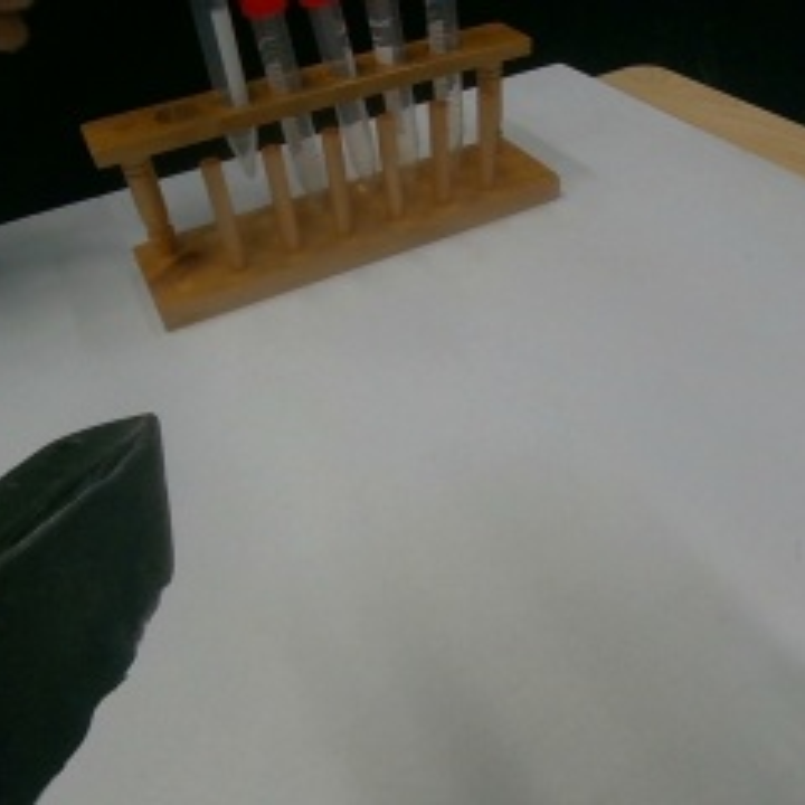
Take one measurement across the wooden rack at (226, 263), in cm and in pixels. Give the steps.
Physical size ≈ 20.0 cm
Opposite edges: (144, 222), (498, 133)
Size in pixels = √((498 - 144)² + (222 - 133)²) = 365 px
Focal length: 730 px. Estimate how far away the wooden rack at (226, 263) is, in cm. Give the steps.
Depth = focal length × physical size / size in pixels = 730 × 20.0 / 365 = 40.0 cm
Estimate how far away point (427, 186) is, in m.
0.43
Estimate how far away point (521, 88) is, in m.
0.56
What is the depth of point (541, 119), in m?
0.52
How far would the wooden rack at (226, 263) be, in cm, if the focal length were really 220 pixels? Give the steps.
Depth = focal length × physical size / size in pixels = 220 × 20.0 / 365 = 12.1 cm
